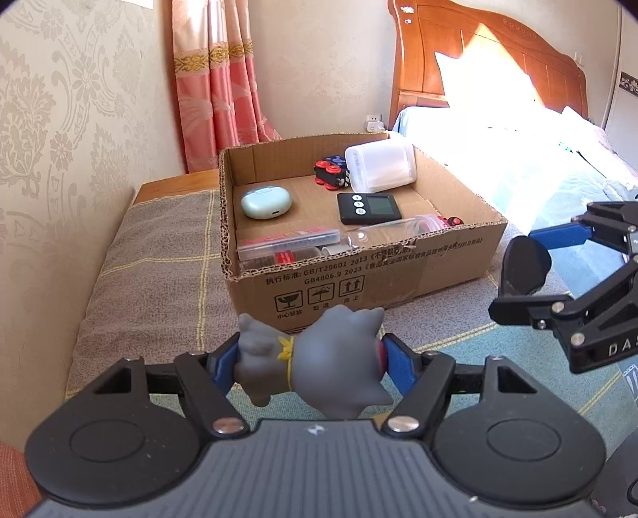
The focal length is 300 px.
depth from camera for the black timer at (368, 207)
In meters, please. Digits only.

0.330

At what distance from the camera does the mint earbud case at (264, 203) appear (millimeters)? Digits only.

325

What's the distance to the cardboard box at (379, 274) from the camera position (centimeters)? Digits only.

22.5

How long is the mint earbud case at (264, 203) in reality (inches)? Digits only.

2.3

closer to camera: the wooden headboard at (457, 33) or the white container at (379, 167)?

white container

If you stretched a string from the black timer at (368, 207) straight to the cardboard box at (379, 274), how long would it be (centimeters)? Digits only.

12.8

